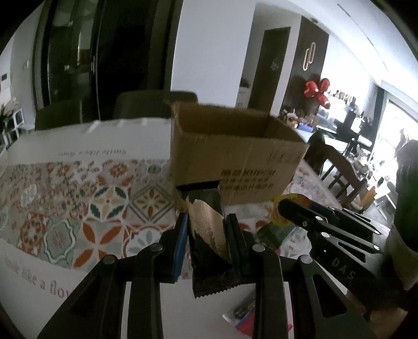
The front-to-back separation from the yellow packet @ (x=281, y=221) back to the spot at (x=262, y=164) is 10.2 centimeters.
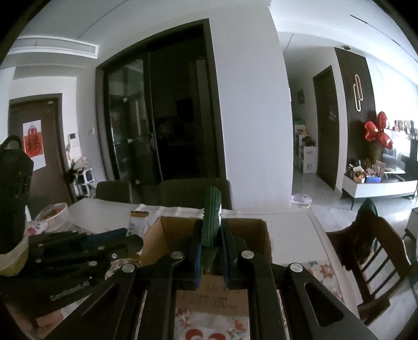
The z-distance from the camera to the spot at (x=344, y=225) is 132.9 centimeters.
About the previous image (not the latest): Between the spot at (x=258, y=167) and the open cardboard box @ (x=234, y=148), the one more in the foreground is the open cardboard box @ (x=234, y=148).
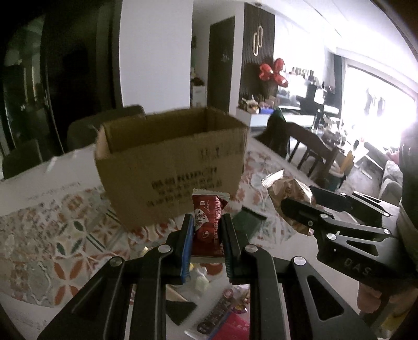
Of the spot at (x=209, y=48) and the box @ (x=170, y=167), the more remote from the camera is the spot at (x=209, y=48).
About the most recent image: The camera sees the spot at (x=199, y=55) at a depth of 296.0 centimeters.
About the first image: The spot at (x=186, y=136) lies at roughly 18.7 centimeters from the camera.
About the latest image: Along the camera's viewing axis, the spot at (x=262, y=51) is 189.9 centimeters out.
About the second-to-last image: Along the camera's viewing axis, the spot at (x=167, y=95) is 144.5 centimeters out.
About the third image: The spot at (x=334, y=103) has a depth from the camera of 272.2 centimeters.
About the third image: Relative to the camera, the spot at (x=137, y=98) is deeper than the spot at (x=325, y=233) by 102.4 centimeters.
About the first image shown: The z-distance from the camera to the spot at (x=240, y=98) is 319.1 centimeters.
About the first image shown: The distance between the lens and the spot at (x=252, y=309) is 15.1 centimeters.
